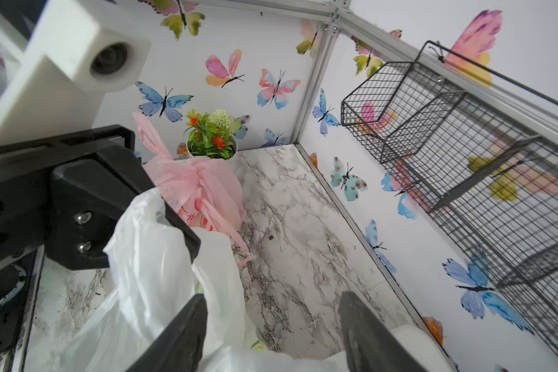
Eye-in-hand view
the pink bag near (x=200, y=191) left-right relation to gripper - left
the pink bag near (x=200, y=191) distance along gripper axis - 30.3 cm
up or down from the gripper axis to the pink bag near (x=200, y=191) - down
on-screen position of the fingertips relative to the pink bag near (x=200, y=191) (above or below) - below
